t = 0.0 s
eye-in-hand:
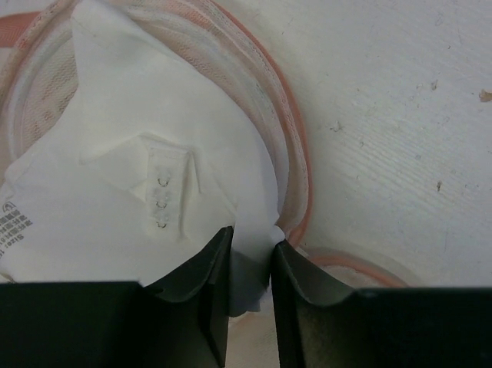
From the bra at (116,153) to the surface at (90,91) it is 3.0 centimeters.
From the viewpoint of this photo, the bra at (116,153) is 14.2 centimeters away.
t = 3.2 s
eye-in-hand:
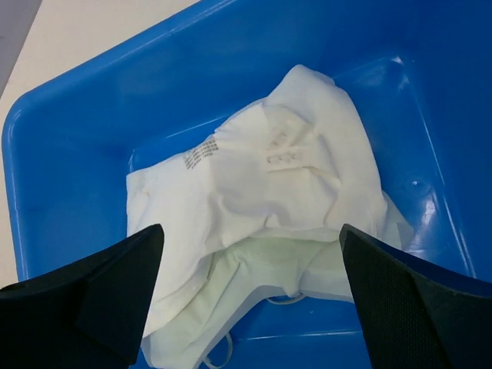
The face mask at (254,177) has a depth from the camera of 26.3 centimeters.
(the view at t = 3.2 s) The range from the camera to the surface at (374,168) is 23.0 centimeters.
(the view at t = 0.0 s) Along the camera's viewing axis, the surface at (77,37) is 13.1 centimeters out.
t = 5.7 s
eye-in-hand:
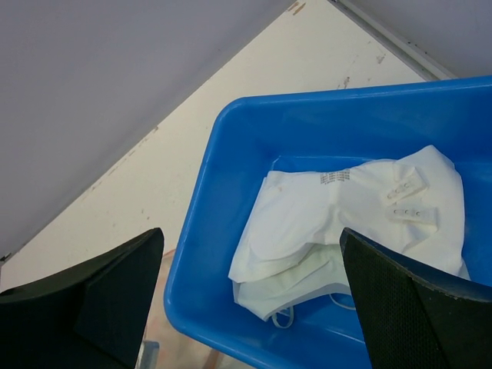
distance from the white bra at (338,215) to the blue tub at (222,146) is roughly 18.2 centimeters
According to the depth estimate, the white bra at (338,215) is 35.9 centimeters from the camera.
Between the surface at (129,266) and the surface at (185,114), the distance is 60.7 centimeters.
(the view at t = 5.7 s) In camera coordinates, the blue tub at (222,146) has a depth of 42.4 centimeters.
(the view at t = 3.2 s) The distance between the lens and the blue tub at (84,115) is 28.4 centimeters.
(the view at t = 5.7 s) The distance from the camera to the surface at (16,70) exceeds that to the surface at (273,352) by 24.6 centimeters.
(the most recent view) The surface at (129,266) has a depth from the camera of 10.6 centimeters.
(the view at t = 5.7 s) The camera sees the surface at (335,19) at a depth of 54.2 centimeters.
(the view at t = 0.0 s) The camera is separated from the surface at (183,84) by 13.3 centimeters.
